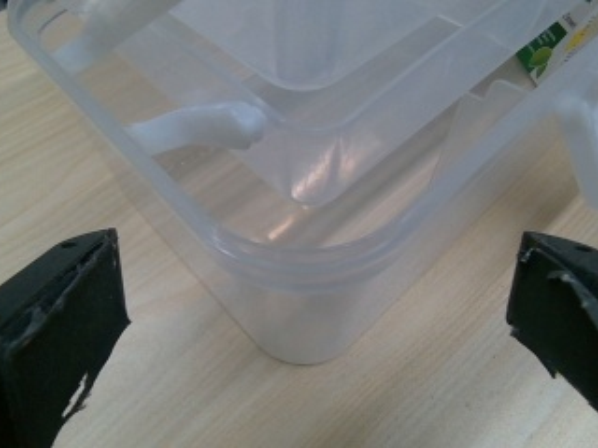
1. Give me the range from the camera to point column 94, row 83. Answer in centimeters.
29.0 cm
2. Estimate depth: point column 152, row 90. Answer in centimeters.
28.7 cm
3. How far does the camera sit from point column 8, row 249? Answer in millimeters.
211 mm
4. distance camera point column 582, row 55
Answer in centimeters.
14.0 cm
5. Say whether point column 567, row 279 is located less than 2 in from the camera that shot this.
no
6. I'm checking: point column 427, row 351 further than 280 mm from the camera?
no
